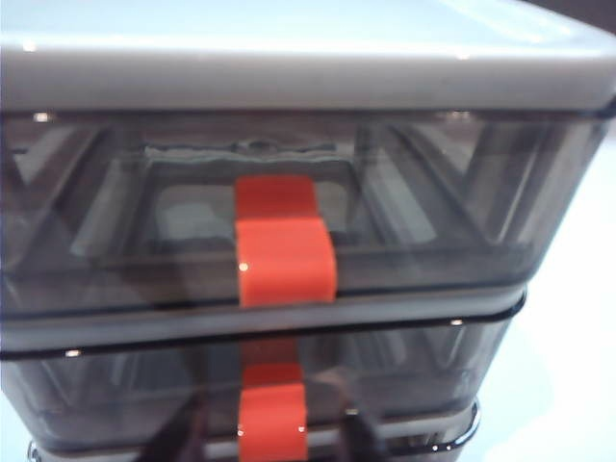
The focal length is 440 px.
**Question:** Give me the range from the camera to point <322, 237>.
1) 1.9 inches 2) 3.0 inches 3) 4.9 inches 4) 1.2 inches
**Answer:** 2) 3.0 inches

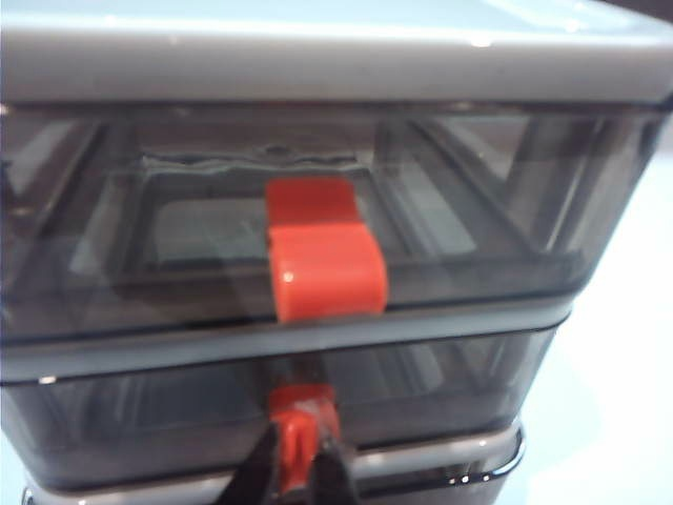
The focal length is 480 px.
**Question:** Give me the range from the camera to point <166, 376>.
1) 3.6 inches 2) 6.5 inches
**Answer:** 1) 3.6 inches

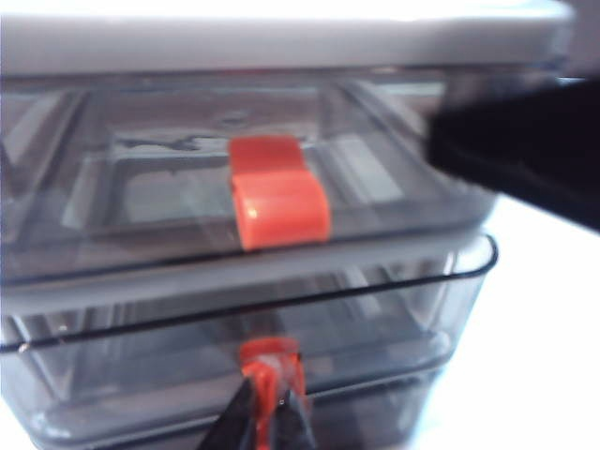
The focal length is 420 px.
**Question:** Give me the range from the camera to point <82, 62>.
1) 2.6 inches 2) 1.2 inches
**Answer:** 1) 2.6 inches

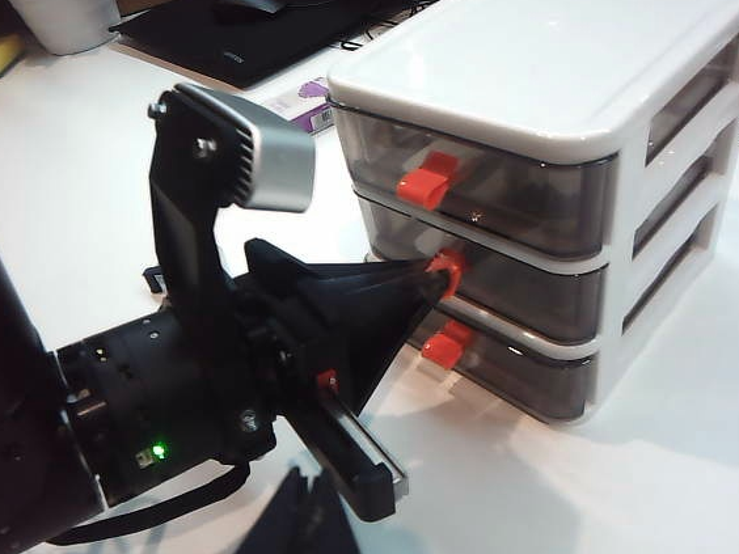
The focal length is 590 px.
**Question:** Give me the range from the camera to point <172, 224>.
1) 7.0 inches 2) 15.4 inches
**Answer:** 1) 7.0 inches

